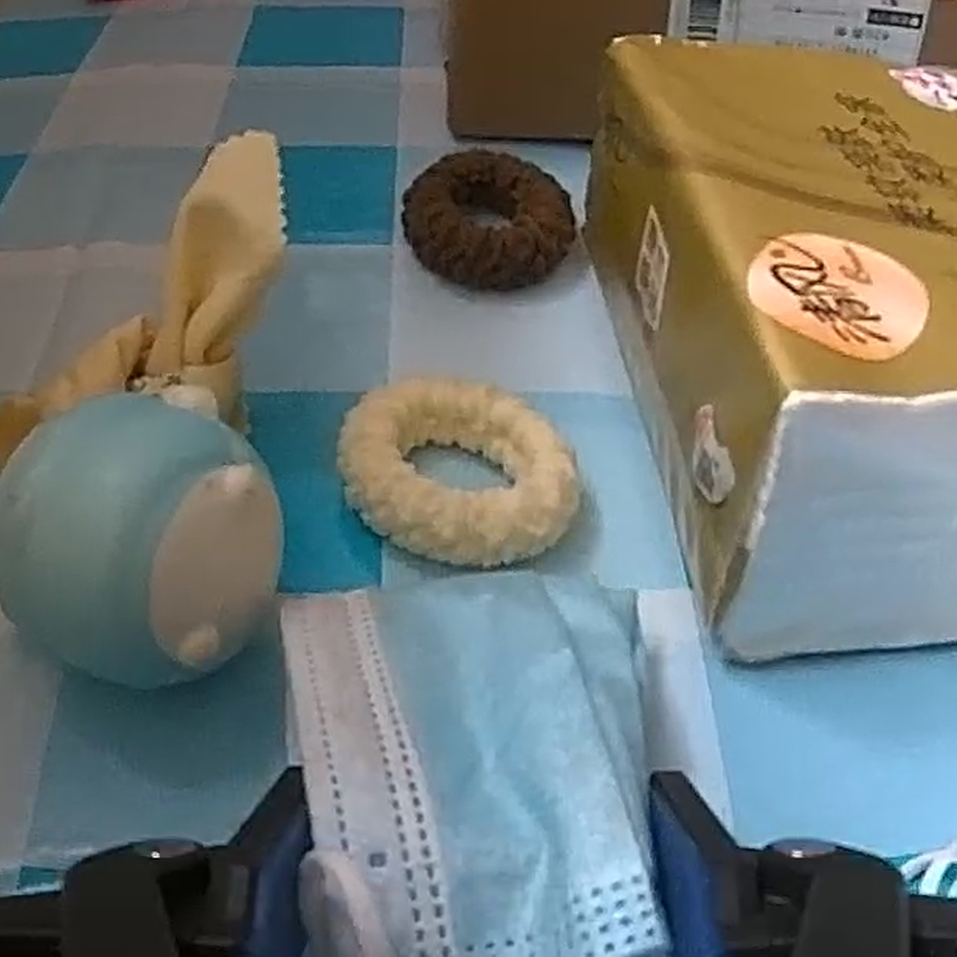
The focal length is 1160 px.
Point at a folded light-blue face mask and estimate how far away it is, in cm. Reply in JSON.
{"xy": [487, 770], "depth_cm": 13.5}
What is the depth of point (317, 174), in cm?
30.9
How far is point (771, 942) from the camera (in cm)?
9.4
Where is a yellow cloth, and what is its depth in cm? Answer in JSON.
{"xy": [193, 304], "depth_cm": 21.5}
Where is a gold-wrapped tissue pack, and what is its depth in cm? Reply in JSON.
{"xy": [891, 320], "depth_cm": 17.0}
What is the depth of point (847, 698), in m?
0.194
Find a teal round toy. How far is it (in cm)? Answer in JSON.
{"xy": [138, 552], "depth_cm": 16.0}
